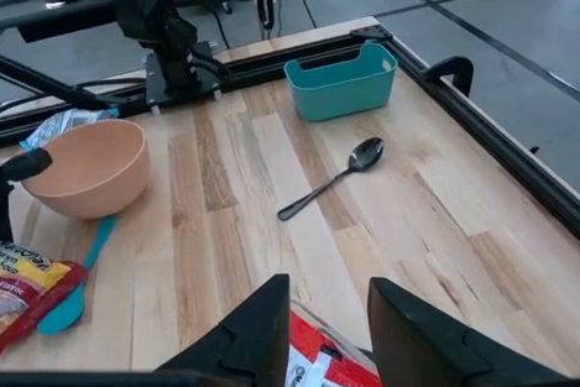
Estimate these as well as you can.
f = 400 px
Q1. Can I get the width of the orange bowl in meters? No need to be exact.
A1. 0.14 meters

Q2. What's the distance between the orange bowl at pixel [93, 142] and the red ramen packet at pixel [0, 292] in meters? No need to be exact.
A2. 0.23 meters

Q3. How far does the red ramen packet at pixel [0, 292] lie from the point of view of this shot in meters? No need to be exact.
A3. 0.38 meters

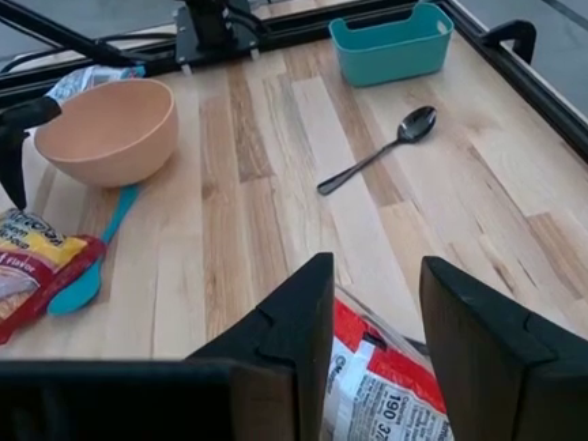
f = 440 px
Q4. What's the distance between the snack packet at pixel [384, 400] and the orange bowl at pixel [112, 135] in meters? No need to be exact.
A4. 0.48 meters

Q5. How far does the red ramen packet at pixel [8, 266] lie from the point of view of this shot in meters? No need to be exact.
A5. 0.38 meters

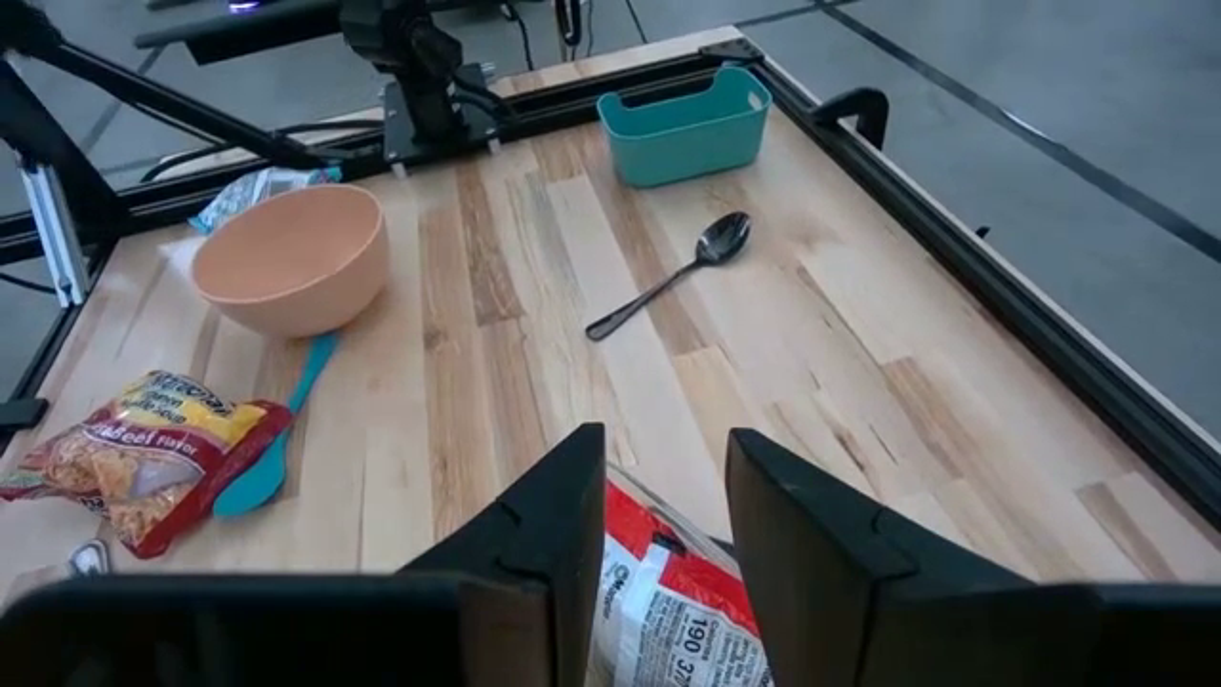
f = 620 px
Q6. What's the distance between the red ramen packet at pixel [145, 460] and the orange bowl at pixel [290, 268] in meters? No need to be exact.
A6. 0.21 meters

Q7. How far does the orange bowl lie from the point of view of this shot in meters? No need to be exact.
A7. 0.54 meters

